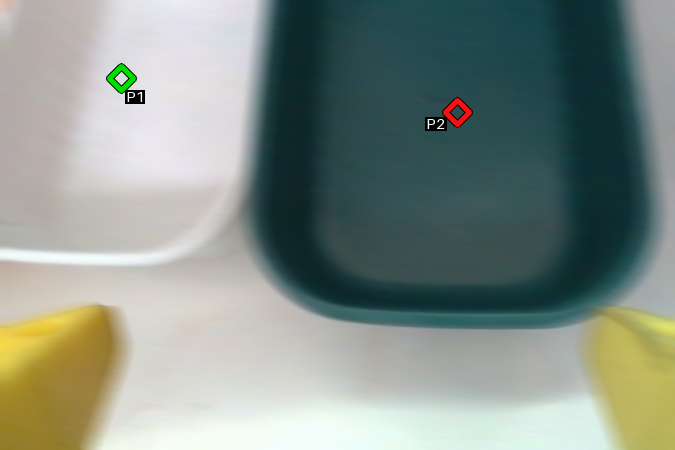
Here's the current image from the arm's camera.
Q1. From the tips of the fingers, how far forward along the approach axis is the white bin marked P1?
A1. 0.243 meters

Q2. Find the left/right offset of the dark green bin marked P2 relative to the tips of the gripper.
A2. right by 0.060 meters

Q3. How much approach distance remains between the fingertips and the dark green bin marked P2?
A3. 0.185 meters

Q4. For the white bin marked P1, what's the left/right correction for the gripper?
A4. left by 0.158 meters

